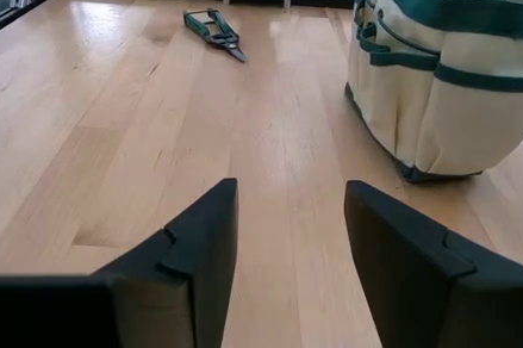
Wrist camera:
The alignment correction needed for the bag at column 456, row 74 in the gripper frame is 11.6 cm to the right and 0.4 cm up.
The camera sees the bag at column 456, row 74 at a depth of 24.9 cm.
